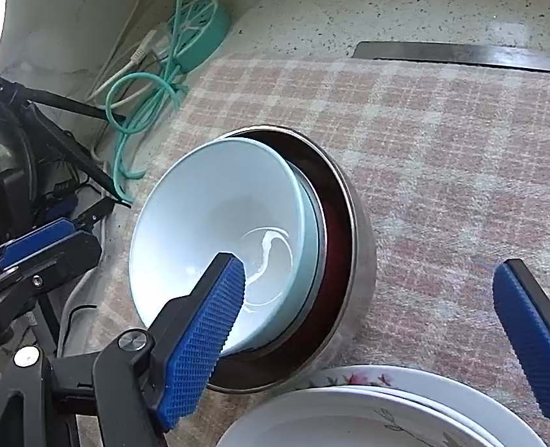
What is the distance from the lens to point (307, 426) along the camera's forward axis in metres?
0.186

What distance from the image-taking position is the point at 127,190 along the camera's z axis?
467 millimetres

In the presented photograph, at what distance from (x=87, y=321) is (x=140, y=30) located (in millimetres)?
424

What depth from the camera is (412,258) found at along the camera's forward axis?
223 mm

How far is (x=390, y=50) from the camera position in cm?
31.5

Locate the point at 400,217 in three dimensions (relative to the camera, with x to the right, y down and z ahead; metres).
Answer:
(0.076, -0.003, 0.235)

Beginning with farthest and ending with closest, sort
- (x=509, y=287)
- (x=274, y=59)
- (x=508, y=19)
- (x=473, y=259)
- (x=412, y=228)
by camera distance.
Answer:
(x=274, y=59) → (x=508, y=19) → (x=412, y=228) → (x=473, y=259) → (x=509, y=287)

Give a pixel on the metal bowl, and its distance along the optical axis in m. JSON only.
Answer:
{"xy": [352, 252], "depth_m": 0.170}

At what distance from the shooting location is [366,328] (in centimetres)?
22.6

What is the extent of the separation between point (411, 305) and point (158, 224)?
0.150 metres

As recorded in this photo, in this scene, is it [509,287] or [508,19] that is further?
[508,19]

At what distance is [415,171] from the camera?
0.783 ft

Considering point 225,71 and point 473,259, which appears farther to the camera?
point 225,71

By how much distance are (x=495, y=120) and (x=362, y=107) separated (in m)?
0.099

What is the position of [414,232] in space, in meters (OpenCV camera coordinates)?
(0.082, 0.006, 0.227)

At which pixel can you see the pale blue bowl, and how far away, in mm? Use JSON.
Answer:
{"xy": [209, 219], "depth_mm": 223}

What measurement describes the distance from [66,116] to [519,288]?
0.570 metres

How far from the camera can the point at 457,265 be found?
0.207 meters

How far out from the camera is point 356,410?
0.172 metres
